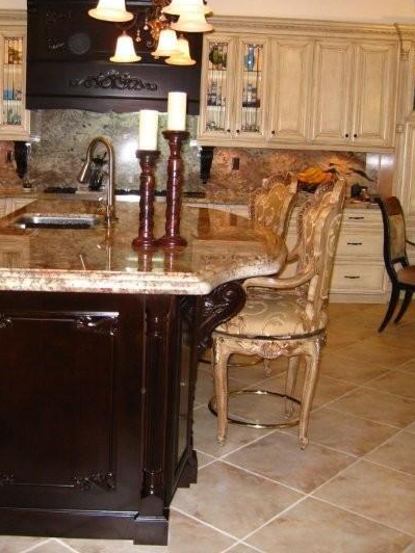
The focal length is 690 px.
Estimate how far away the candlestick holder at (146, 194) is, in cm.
245.9
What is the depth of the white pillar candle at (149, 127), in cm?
244.9
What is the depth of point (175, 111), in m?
2.479
